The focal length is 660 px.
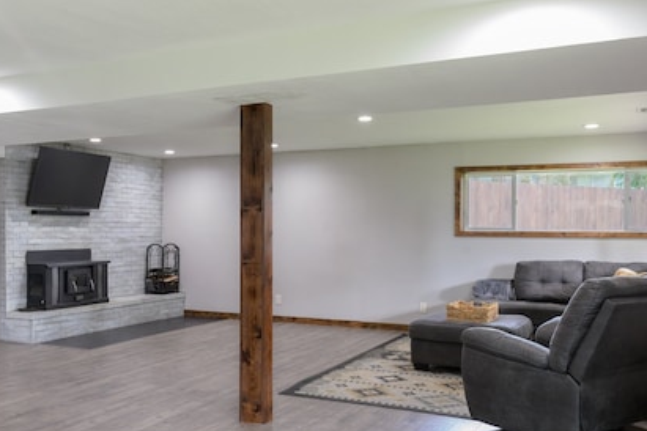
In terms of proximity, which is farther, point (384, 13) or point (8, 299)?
point (8, 299)

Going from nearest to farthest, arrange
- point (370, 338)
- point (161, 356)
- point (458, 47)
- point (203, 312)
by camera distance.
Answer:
point (458, 47), point (161, 356), point (370, 338), point (203, 312)

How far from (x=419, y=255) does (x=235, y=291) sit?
2844 mm

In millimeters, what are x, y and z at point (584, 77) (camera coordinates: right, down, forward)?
(1471, -773, 3961)

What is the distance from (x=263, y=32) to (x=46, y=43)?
1366 millimetres

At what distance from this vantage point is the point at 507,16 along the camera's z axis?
3479 millimetres

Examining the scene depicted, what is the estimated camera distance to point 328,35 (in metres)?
3.89

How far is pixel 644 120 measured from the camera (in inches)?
288

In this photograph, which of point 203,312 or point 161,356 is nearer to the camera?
point 161,356

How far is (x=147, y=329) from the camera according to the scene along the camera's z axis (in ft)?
28.4

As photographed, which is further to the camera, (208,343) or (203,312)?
(203,312)

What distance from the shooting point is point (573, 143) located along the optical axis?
8.50 m

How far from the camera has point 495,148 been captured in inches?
346

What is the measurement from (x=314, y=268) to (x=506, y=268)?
8.65 ft

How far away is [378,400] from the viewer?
16.7 feet

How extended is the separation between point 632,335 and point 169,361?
4.30 metres

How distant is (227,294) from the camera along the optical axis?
10065 mm

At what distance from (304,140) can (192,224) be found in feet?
8.80

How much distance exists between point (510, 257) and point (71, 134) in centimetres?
555

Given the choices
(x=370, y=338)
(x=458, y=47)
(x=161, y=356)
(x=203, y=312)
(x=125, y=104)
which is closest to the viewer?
(x=458, y=47)

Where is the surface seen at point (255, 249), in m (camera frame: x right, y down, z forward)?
(-0.46, 0.23, 4.47)

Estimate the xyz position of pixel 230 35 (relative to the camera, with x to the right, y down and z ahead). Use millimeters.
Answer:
(-556, -1067, 3989)

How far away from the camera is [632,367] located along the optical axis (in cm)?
413
